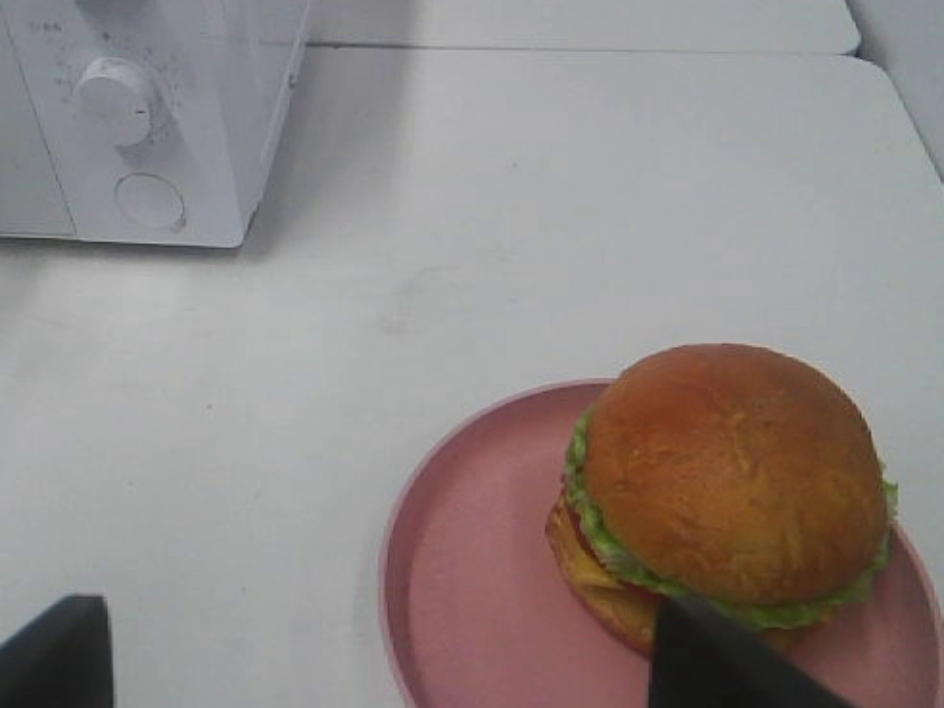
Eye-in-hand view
hand lateral shift for the pink plate at (480, 639) - Right 0.043 metres
the burger at (728, 478) lateral offset from jaws - Right 0.115 metres
fingers to the pink plate at (480, 639) forward along the gripper's axis - 0.220 metres
